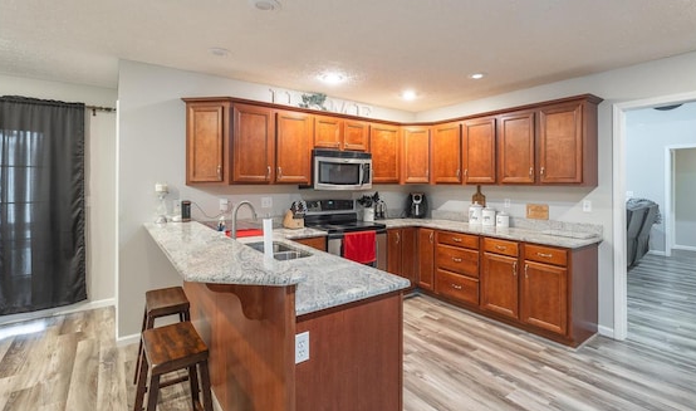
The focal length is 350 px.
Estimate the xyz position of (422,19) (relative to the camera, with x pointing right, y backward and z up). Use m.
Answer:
(0.51, -2.28, 1.25)

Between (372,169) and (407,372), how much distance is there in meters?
2.50

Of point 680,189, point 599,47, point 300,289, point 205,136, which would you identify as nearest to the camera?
point 300,289

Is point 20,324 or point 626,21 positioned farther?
point 20,324

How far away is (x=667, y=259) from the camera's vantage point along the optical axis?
20.3 ft

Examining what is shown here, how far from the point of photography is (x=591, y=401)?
7.34 feet

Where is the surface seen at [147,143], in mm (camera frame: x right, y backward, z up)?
(-1846, -3331, 574)

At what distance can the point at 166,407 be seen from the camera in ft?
7.80

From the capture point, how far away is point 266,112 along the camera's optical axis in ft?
11.9

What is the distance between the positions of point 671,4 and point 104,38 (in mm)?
3912

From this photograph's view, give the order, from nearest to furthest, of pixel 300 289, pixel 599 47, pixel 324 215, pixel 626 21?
pixel 300 289, pixel 626 21, pixel 599 47, pixel 324 215

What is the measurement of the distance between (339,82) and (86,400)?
11.0 ft

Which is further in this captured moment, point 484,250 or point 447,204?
point 447,204

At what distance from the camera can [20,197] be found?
3710 millimetres

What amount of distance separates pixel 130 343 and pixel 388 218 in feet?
10.7

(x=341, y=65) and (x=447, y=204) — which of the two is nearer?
(x=341, y=65)

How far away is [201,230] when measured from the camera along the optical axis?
2.66 meters

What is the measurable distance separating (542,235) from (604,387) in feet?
4.58

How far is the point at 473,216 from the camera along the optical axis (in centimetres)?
423

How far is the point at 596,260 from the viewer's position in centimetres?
326

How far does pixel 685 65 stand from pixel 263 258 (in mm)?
3658

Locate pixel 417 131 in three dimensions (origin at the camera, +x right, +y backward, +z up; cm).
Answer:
(96, -468, 101)

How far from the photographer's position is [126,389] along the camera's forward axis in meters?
2.58
